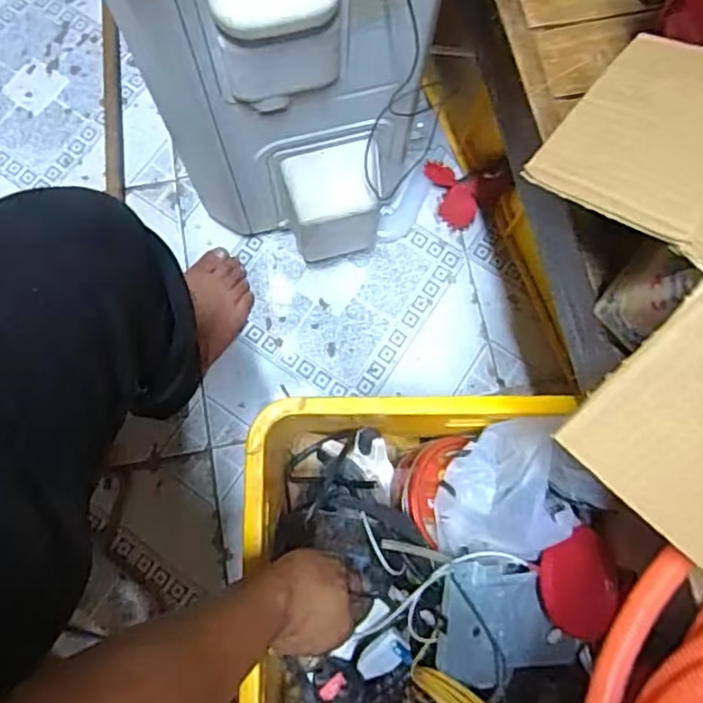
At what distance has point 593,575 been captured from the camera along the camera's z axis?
2.252 feet

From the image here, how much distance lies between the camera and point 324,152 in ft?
2.330

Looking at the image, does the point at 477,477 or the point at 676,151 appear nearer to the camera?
the point at 676,151

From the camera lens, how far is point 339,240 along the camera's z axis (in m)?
0.821

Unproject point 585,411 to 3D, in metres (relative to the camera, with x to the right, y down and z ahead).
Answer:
(0.141, 0.034, 0.398)

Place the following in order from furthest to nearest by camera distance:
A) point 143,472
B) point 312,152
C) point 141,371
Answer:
point 143,472 → point 312,152 → point 141,371

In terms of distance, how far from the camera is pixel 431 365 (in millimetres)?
911

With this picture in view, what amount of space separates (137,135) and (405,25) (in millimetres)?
570

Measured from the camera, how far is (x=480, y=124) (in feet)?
2.821

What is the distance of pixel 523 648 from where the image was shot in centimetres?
71.0

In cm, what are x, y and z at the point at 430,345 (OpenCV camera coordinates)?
(11.1, -1.2, 91.6)

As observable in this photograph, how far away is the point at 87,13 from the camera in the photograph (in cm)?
100.1

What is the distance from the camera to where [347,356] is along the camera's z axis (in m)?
0.908

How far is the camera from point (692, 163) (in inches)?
14.79

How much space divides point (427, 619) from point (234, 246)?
0.545m

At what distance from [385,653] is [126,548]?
0.363 m

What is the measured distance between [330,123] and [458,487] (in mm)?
404

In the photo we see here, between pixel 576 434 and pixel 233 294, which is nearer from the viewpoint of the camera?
pixel 576 434

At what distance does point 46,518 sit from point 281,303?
1.872 feet

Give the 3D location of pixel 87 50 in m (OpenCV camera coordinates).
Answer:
(-0.424, -0.484, 0.988)

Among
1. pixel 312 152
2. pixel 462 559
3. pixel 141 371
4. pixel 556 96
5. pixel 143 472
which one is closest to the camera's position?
pixel 141 371

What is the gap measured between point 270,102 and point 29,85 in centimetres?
62.5

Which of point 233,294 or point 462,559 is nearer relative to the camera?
point 462,559
